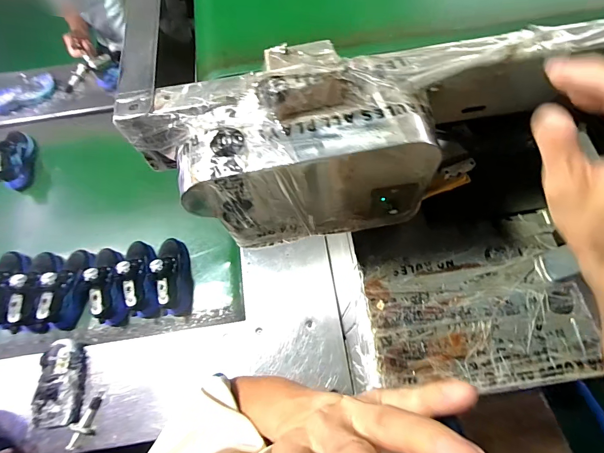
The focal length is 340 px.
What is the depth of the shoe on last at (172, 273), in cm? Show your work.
Edge pixels: (169, 238), (180, 317)
Real size across the line of sight ≈ 21.6 cm
Size in the image = √((180 - 169)² + (317 - 238)²) = 80 px
Distance from the camera = focal length × real size / size in the image = 340 × 21.6 / 80 = 91.8 cm
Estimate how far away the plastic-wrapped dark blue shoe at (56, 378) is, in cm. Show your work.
Edge pixels: (68, 339), (50, 429)
Real size across the line of sight ≈ 22.3 cm
Size in the image = √((68 - 50)² + (429 - 339)²) = 92 px
Distance from the camera = focal length × real size / size in the image = 340 × 22.3 / 92 = 82.4 cm
